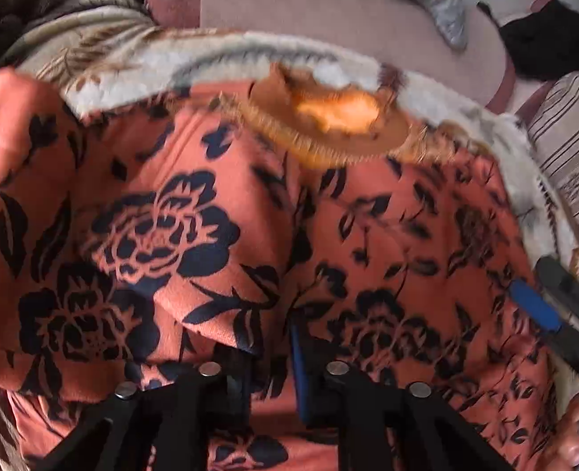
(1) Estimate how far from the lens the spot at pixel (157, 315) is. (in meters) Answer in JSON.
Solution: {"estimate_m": 0.119}
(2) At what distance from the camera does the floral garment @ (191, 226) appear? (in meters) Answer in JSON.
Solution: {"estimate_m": 0.133}
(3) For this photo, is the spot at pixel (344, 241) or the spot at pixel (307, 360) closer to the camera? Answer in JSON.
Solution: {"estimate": "spot at pixel (307, 360)"}
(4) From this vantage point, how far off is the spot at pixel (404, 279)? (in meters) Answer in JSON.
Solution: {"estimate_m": 0.184}
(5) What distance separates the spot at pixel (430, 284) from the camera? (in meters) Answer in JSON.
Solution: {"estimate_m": 0.188}
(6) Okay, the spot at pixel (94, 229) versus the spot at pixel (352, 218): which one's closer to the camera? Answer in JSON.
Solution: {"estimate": "spot at pixel (94, 229)"}
